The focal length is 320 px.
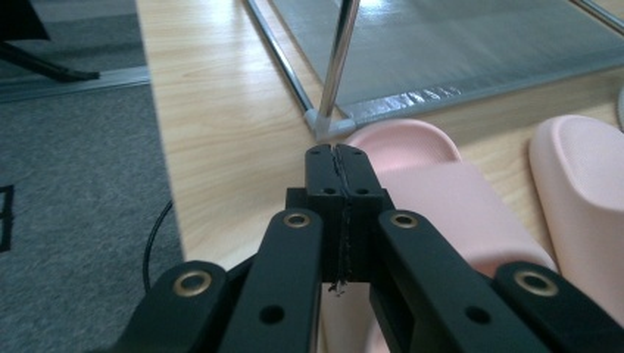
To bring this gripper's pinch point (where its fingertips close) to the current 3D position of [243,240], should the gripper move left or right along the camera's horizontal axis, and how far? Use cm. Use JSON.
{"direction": "left", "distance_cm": 4.8}

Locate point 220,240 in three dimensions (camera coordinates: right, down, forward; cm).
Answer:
(-5.8, 4.1, 20.3)

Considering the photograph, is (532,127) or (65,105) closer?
(532,127)

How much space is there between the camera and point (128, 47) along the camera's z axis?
123.6 centimetres

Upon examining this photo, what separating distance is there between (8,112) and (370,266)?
1.364 metres

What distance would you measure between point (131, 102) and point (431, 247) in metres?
1.241

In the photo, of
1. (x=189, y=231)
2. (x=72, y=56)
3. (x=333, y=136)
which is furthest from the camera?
(x=72, y=56)

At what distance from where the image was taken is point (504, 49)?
368 millimetres

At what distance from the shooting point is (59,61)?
1150 mm

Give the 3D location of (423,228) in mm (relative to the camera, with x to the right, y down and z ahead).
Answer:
(26, 12, 75)

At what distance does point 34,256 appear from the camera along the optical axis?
2.567 ft

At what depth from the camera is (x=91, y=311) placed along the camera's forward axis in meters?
0.733

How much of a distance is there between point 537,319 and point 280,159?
204mm

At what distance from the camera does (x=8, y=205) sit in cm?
84.5

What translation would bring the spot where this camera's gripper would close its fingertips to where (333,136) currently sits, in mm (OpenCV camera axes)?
(13, -29, 154)

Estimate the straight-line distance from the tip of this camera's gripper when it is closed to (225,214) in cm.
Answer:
12.6

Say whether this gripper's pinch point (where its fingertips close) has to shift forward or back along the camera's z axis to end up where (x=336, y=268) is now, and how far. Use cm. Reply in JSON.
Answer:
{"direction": "back", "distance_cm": 2.2}

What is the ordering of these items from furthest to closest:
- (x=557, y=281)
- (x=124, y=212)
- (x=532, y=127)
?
1. (x=124, y=212)
2. (x=532, y=127)
3. (x=557, y=281)

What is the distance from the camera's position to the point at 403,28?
365 mm

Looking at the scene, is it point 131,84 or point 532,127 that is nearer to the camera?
point 532,127

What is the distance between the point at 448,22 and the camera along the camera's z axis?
0.386 metres

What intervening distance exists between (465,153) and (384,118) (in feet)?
0.246

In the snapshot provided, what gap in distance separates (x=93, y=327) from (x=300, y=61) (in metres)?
0.777

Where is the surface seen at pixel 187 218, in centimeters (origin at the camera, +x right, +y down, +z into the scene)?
(-8.1, 2.7, 20.9)

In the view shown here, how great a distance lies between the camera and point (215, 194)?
220mm

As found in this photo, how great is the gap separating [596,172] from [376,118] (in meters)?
0.171

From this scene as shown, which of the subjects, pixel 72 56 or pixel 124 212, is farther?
pixel 72 56
